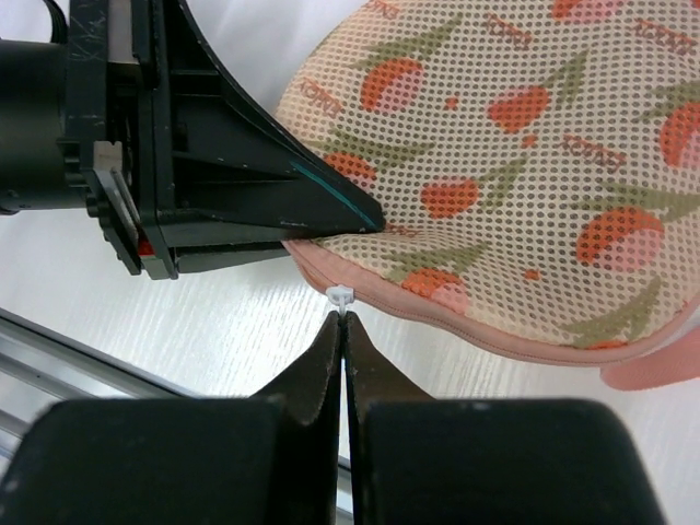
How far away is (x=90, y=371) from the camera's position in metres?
0.24

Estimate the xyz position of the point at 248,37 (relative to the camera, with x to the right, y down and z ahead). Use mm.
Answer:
(-59, -134, 252)

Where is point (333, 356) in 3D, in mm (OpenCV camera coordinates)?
(-4, 23, 105)

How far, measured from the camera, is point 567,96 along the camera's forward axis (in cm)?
17.0

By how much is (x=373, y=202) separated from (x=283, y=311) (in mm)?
91

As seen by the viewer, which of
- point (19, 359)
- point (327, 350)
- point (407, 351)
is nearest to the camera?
point (327, 350)

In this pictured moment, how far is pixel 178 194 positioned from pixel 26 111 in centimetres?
4.9

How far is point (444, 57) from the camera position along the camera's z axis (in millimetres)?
185

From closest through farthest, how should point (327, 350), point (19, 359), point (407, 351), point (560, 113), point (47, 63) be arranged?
1. point (327, 350)
2. point (47, 63)
3. point (560, 113)
4. point (407, 351)
5. point (19, 359)

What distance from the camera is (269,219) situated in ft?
0.49

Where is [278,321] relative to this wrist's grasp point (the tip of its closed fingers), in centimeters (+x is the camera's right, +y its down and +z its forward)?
(-3.5, 1.0, 8.1)

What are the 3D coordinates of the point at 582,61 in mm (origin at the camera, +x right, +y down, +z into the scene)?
(95, -82, 172)

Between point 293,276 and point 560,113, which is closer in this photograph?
point 560,113

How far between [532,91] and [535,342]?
0.10 meters

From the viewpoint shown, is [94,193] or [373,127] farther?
[373,127]

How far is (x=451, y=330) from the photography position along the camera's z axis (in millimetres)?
149

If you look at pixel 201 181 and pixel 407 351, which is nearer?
pixel 201 181

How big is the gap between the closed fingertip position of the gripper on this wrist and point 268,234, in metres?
0.04

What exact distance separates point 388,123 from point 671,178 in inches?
4.25

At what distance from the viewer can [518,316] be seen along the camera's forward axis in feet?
0.47

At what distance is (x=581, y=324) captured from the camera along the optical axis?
5.77 inches

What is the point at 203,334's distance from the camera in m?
0.24

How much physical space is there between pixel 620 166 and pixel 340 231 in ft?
0.35

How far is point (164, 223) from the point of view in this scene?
0.435 feet

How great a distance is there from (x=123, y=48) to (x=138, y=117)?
21 millimetres

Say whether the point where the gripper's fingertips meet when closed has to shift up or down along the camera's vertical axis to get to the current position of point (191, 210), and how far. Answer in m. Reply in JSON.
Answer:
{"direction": "up", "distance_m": 0.037}

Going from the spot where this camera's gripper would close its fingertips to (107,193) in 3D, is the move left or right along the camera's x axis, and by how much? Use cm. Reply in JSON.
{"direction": "left", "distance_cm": 6.8}
